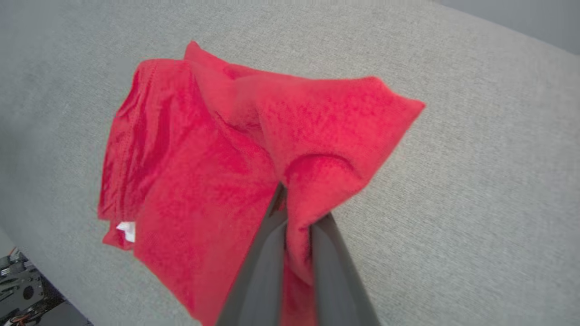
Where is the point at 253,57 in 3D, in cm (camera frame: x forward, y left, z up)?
(23.7, 3.8, 11.3)

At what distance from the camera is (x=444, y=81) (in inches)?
8.56

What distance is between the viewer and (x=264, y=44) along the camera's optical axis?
0.24 metres

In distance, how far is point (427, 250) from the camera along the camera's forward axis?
0.570 ft

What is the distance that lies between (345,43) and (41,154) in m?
0.36

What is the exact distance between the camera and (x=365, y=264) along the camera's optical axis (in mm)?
175

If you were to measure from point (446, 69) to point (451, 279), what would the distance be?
0.643 ft

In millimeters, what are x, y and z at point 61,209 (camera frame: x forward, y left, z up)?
(220, 235, -49)

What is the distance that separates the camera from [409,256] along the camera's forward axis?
0.17m

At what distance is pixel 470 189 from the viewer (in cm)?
18.4

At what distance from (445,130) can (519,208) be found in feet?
0.28

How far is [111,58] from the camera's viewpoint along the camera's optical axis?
0.26 metres

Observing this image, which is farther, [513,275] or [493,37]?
[493,37]

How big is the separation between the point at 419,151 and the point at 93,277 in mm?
323

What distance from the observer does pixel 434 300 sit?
6.48 inches

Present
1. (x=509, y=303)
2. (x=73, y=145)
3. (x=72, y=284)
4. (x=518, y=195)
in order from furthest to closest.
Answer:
1. (x=73, y=145)
2. (x=72, y=284)
3. (x=518, y=195)
4. (x=509, y=303)

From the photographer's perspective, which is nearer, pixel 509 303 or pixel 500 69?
pixel 509 303

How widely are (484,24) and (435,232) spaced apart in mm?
258

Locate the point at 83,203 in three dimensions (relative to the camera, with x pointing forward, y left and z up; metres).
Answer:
(0.217, 0.207, -0.041)

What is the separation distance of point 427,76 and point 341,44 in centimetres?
9.3

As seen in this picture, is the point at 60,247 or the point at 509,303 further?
the point at 60,247

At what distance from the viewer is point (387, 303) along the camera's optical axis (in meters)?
0.17

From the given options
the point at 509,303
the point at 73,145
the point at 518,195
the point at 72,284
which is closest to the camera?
the point at 509,303
